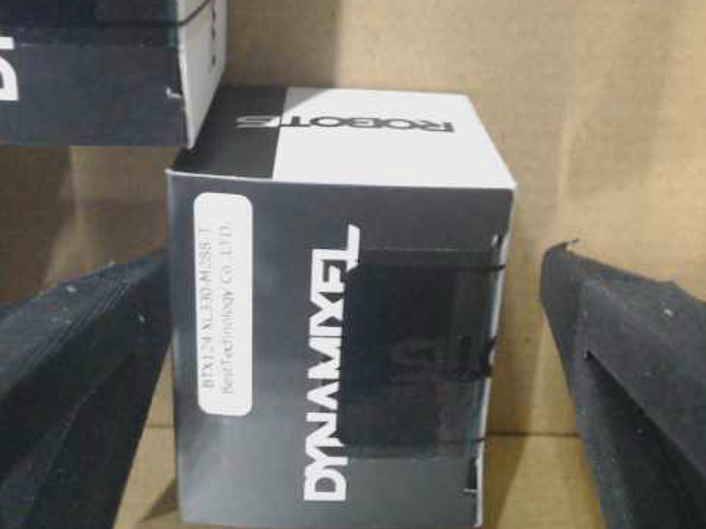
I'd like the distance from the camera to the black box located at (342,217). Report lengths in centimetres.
Roughly 13.2cm from the viewpoint.
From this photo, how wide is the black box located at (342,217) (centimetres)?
Approximately 4.6cm.
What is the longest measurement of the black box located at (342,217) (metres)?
around 0.076m
